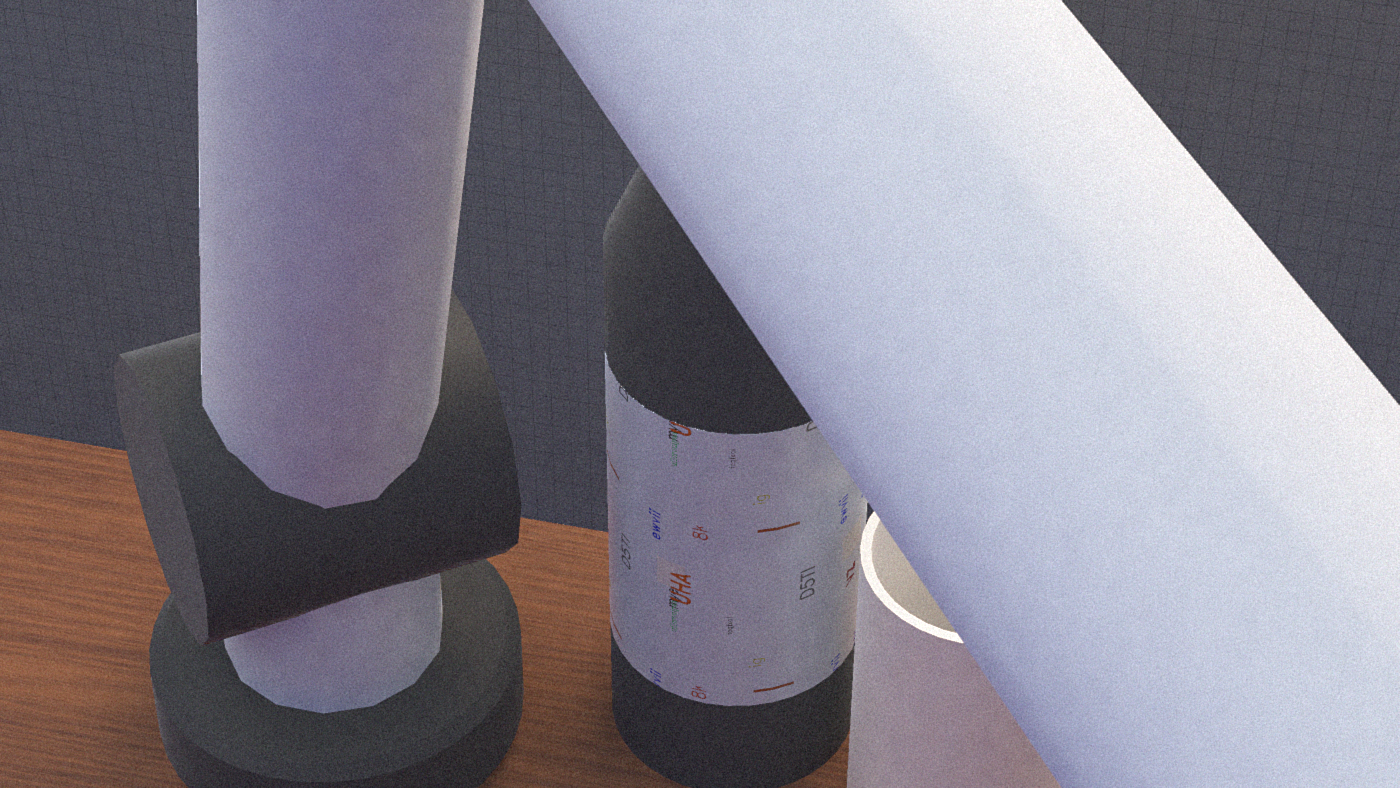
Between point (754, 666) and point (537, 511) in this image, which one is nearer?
point (754, 666)

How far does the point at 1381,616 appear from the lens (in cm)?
37.8

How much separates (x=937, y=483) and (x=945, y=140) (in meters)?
0.05

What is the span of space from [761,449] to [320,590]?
13.2cm

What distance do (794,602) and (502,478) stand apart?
92 millimetres

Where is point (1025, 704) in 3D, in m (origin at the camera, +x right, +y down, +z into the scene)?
(0.042, 0.040, 0.413)

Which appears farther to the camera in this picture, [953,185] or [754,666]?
[754,666]

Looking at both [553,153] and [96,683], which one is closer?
[96,683]

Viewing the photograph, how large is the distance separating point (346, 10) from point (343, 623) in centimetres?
27.7

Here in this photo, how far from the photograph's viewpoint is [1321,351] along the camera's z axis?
1.351 ft

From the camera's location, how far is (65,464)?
3.497ft

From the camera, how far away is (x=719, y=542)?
88.9 cm

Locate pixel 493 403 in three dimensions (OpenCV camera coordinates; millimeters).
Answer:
(-58, 3, 886)

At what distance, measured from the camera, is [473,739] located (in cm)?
94.2

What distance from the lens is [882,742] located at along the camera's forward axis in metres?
0.90

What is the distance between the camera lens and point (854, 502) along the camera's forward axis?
0.91 meters

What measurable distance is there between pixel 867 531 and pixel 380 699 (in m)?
0.16

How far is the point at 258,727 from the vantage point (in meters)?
0.93

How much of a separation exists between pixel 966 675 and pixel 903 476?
17.60 inches

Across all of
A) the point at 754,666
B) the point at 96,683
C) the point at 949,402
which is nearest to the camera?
the point at 949,402

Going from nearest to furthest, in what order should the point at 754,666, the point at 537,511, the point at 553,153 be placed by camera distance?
the point at 754,666
the point at 553,153
the point at 537,511

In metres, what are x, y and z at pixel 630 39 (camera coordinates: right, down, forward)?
(-0.010, -0.053, 0.472)

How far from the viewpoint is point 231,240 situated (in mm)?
775
